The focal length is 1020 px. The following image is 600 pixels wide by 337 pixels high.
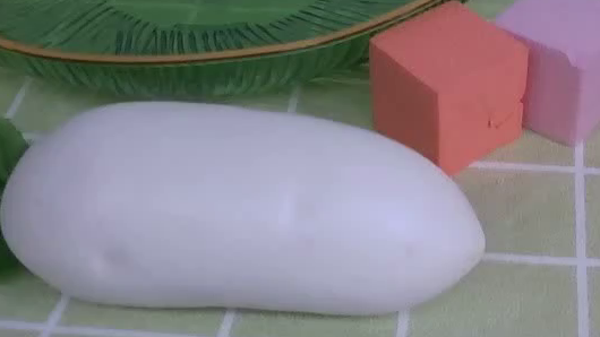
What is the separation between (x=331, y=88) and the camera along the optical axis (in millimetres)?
354

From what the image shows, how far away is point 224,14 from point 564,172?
0.490 ft

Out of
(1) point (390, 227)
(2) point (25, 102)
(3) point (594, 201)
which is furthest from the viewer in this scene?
(2) point (25, 102)

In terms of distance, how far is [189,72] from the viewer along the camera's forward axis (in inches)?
12.47

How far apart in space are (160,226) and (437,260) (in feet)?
0.229

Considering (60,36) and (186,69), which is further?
(60,36)

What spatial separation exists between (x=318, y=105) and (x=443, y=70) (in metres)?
0.061

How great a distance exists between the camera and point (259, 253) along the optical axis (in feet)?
0.823

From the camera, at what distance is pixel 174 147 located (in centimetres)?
26.4

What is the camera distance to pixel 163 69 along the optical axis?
31.7cm

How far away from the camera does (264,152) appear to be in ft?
0.853

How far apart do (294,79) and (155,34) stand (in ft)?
0.232

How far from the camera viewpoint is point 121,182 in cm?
25.9

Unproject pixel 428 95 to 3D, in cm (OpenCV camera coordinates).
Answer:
(3.7, -2.1, 29.8)

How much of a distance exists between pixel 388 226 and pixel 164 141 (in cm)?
6.2

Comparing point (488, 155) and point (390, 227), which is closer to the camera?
point (390, 227)

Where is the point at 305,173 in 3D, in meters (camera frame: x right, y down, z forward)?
(0.001, 0.001, 0.255)

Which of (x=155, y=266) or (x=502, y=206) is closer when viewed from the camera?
(x=155, y=266)

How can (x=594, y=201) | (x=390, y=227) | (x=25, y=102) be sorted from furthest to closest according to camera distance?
(x=25, y=102)
(x=594, y=201)
(x=390, y=227)

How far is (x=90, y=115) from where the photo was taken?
280mm

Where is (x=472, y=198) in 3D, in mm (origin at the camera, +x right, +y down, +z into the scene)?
(52, 9, 308)

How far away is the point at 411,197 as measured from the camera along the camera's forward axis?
25.7cm
